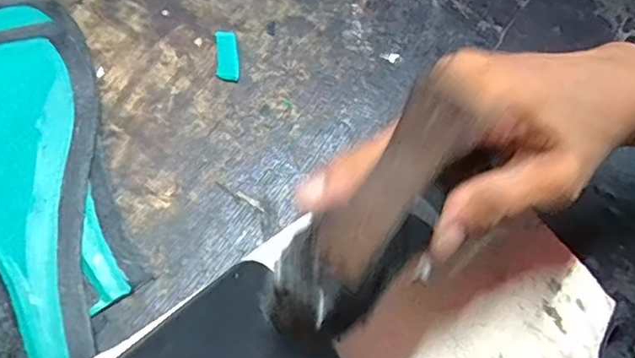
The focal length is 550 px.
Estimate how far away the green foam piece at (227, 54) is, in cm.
35.6
